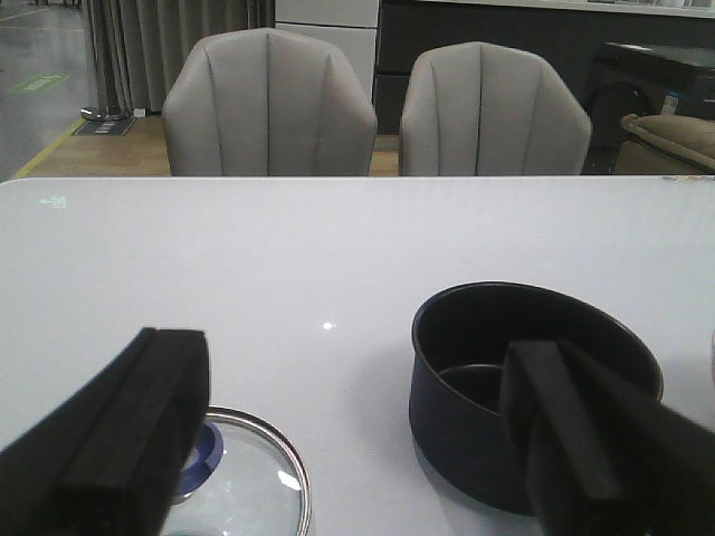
How far is point (569,419) from me, looking through this camera? Reply in plain English. -> Approximately 8cm.
What's the range from the camera to point (365,115)? Reply in plain English. -> Around 122cm.
Which is closest to the camera between point (594,384) and point (661,355)? Reply in plain English. -> Pretty sure it's point (594,384).
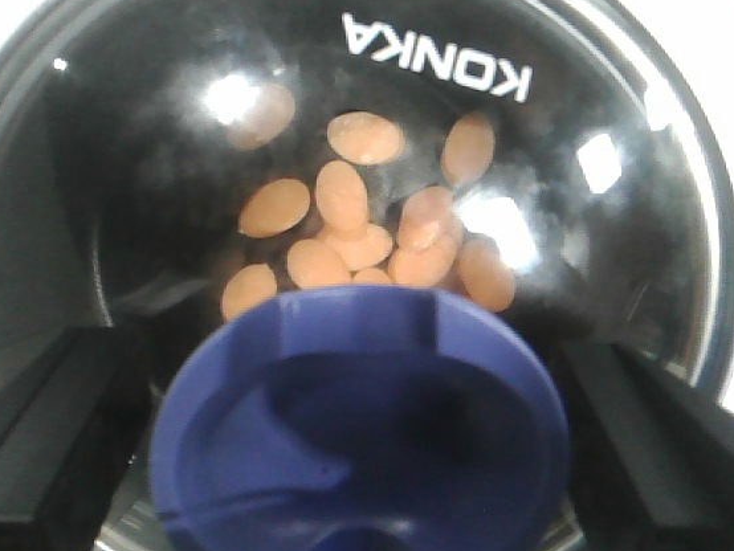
How far is point (720,121) from me, looking through this camera? Reply in plain English. -> Approximately 23cm.
What's the range from the camera to point (361,131)? Reply in plain English. -> Around 21cm.
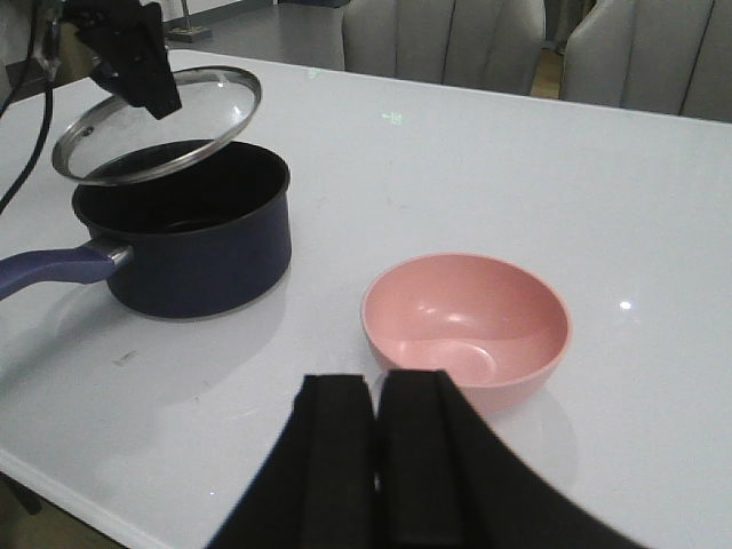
How far is point (239,494) from me, looking through this camera? Reply in plain English. -> Approximately 33cm.
What's the range from the camera to point (384,229)? Reply in plain English. -> Around 56cm.
